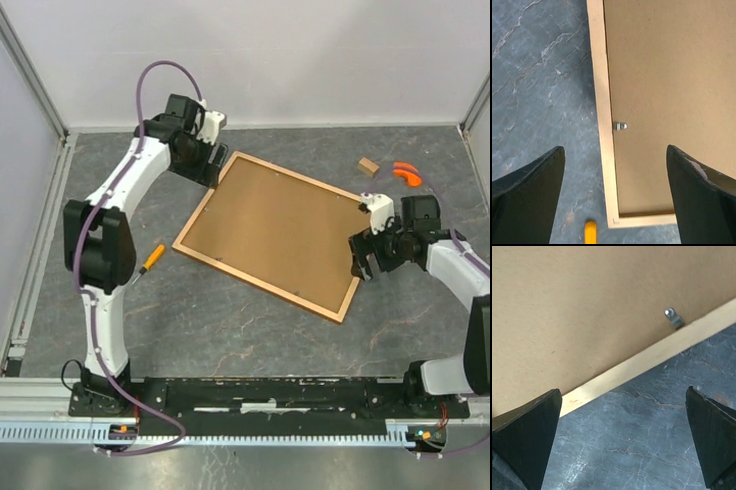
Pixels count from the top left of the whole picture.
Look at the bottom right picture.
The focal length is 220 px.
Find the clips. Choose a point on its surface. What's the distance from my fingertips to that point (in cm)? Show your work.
Where the fingertips would meet: at (622, 393), depth: about 15.0 cm
Clips: at (673, 319), depth: about 16.6 cm
Forward = object depth - fingertip depth = 16.6 - 15.0 = 1.6 cm
Right of the fingertips: about 3.9 cm
Down from the fingertips: about -5.4 cm
Straight-line distance = sqrt(forward^2 + right^2 + down^2) = sqrt(1.6^2 + 3.9^2 + (-5.4)^2) = 6.9 cm
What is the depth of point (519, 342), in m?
0.187
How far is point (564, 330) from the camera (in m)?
0.180
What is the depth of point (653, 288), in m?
0.166
